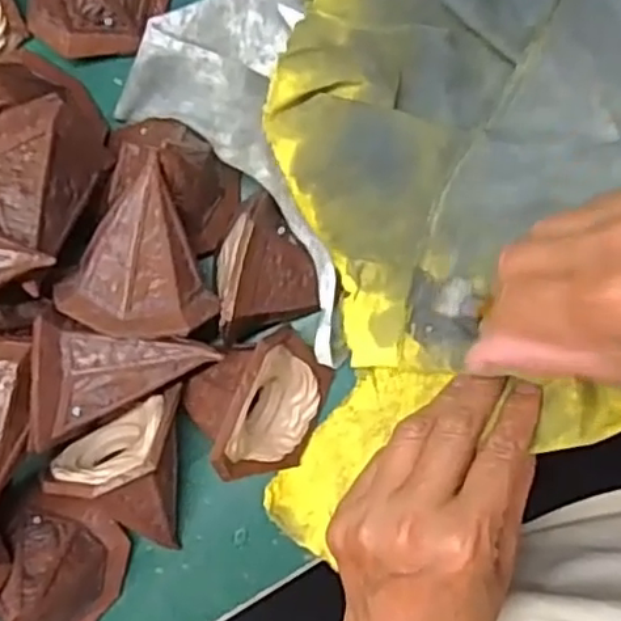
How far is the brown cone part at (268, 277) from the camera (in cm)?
31.8
